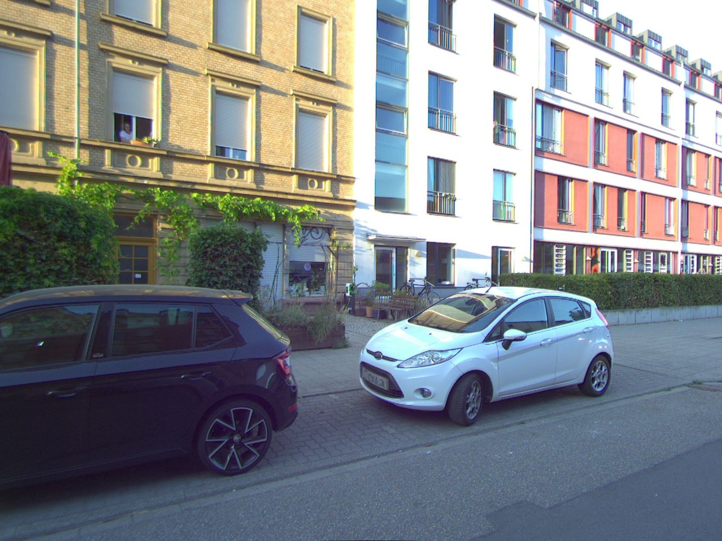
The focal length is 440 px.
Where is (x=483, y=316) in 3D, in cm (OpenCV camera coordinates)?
(163, 58, 580)

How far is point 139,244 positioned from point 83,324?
11.7m

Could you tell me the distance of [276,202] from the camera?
1543cm

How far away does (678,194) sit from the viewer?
29.8 m

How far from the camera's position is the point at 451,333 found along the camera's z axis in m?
5.03

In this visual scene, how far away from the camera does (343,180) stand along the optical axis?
1711cm

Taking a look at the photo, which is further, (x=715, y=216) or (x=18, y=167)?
(x=715, y=216)

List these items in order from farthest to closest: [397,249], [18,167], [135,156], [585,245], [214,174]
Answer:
[585,245], [397,249], [214,174], [135,156], [18,167]

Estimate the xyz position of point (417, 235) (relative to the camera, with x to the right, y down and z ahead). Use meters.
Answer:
(2.29, -1.36, 17.85)

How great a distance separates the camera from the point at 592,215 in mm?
25541

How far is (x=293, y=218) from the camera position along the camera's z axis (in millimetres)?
15330

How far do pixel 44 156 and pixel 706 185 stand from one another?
39428 mm

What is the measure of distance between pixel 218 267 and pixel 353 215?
9.70 m

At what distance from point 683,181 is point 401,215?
2409 centimetres

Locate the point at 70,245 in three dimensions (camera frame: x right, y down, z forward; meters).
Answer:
(-4.36, -0.36, 6.83)

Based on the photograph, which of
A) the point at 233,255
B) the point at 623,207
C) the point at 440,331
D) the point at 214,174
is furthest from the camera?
the point at 623,207

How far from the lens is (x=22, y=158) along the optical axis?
12.2 metres

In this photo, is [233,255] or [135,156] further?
[135,156]

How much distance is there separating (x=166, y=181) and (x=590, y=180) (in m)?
22.3

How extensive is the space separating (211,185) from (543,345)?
12.0 metres

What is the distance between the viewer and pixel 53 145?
12614 millimetres

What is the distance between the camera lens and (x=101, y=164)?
1312 centimetres

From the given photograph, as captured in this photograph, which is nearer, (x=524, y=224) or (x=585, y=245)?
(x=524, y=224)
